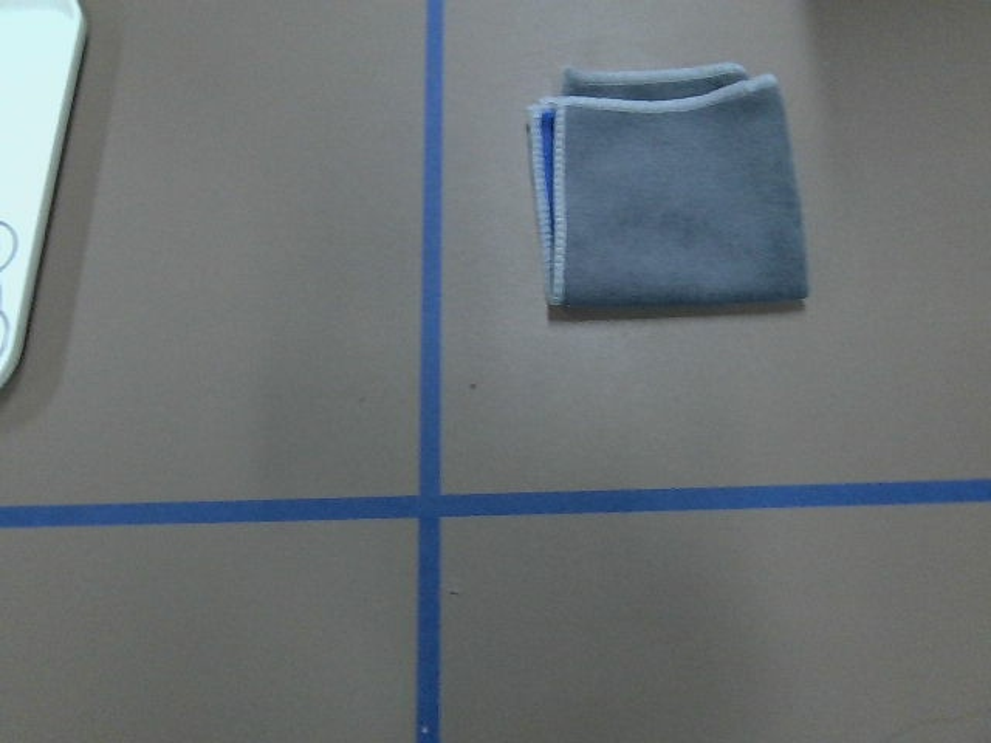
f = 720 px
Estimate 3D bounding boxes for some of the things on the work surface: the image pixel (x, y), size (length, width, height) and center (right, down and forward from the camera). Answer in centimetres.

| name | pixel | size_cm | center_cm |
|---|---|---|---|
| folded gray cloth | [666, 186] | [13.1, 12.6, 1.7] | [8.4, -9.5, 36.2] |

